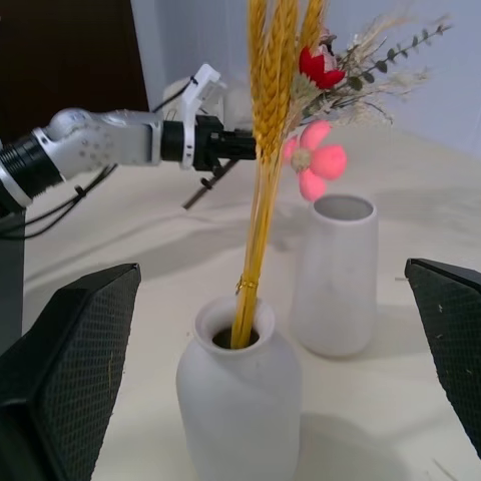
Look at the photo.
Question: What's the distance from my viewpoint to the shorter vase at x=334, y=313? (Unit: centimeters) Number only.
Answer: 32.3

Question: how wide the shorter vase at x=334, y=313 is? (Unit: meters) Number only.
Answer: 0.064

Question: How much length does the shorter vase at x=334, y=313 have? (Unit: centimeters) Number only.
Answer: 13.9

